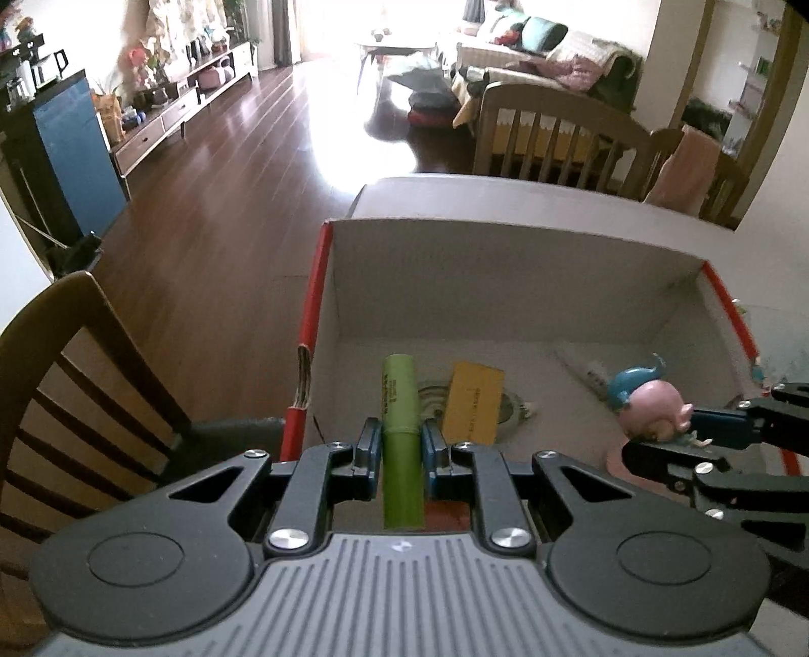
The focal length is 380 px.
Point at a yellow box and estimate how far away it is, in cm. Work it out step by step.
Pixel: (473, 402)
Edge pixels: (446, 400), (500, 410)
Size in the image = √((500 − 446)² + (410 − 400)²) = 55 px
Physical size ≈ 3.1 cm
Distance from the camera = focal length × physical size ÷ size in the image = 380 × 3.1 ÷ 55 = 21.4 cm
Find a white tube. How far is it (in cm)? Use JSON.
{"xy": [587, 372], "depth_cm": 26.4}
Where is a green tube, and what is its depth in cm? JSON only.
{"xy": [401, 435], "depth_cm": 14.4}
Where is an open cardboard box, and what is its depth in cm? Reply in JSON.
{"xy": [506, 283], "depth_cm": 24.3}
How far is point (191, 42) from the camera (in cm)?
211.6
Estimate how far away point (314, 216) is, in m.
1.64
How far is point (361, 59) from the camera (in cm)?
243.5
